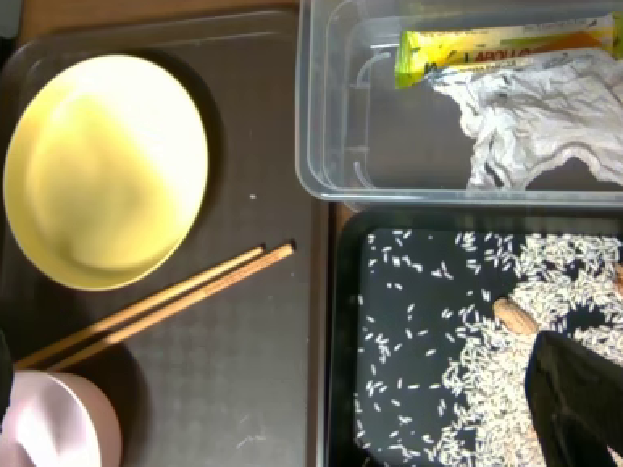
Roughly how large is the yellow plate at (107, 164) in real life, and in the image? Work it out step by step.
True span ≈ 18.7 cm
Opposite edges: (52, 278), (158, 66)
Apparent span = √((158 − 52)² + (278 − 66)²) = 237 px
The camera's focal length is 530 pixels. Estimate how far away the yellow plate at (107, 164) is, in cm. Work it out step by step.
Depth = focal length × true span ÷ apparent span = 530 × 18.7 ÷ 237 = 41.8 cm
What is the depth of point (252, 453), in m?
0.355
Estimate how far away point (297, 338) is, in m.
0.357
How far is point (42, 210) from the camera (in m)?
0.438
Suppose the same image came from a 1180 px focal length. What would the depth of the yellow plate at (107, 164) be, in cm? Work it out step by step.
Depth = focal length × true span ÷ apparent span = 1180 × 18.7 ÷ 237 = 93.1 cm
